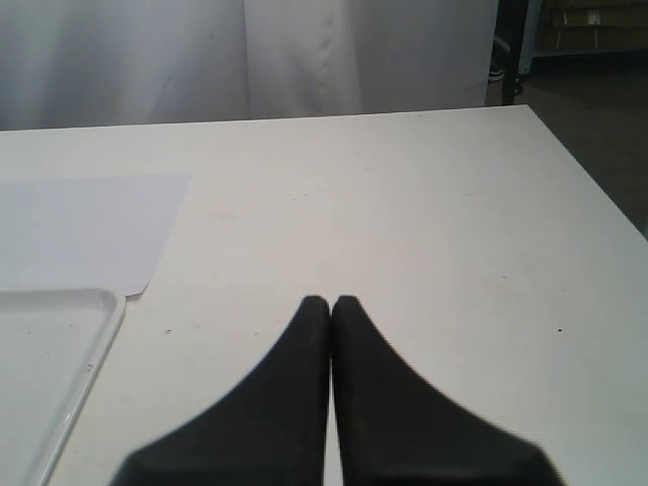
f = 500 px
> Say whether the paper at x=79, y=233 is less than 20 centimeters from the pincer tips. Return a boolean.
False
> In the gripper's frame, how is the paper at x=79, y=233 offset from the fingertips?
Left 22.7 centimeters / down 10.1 centimeters / forward 34.2 centimeters
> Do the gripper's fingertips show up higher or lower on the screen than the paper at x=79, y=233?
Lower
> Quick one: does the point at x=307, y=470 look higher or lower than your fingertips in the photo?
Lower
